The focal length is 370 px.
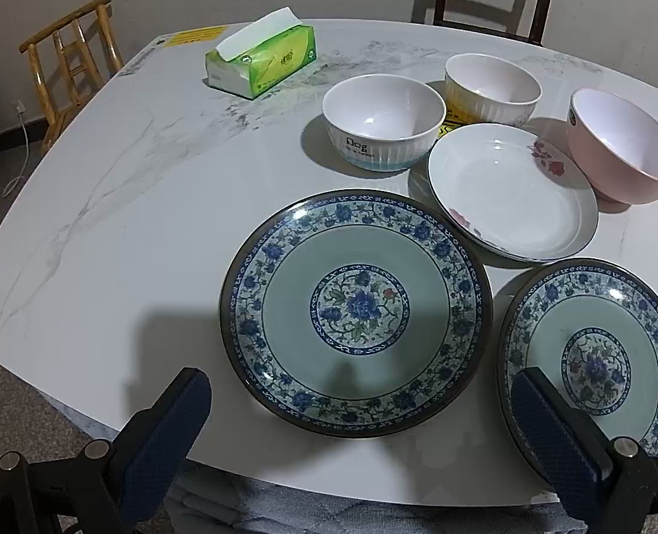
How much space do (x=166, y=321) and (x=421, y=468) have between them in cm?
22.6

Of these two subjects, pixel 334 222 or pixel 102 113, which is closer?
pixel 334 222

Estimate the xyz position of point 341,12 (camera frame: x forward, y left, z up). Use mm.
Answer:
(1001, -22, 851)

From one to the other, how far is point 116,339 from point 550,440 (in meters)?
0.316

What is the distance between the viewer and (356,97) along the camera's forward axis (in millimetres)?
343

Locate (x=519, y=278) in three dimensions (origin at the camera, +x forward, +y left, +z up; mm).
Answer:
(274, -158, -10)

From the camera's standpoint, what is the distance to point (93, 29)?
0.991 meters

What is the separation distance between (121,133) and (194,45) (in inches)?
10.60

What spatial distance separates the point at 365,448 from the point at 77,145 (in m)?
0.563

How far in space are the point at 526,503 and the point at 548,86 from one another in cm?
54.4

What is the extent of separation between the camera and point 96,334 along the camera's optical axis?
279 mm

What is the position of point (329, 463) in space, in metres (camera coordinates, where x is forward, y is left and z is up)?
(0.218, 0.002, -0.131)

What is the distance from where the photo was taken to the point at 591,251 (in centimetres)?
28.0

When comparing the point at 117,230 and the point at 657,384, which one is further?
the point at 117,230

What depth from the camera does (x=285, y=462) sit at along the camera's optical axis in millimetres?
220

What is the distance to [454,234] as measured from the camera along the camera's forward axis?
27.6 cm

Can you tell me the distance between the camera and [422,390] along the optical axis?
225mm

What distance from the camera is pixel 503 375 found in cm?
21.6

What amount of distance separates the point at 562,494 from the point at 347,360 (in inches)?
7.54

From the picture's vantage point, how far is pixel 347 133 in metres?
0.289

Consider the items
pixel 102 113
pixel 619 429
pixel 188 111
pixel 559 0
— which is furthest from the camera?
pixel 559 0

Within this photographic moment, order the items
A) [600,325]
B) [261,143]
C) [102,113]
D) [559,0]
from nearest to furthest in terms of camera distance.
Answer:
[600,325]
[261,143]
[102,113]
[559,0]

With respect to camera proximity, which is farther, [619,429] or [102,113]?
[102,113]
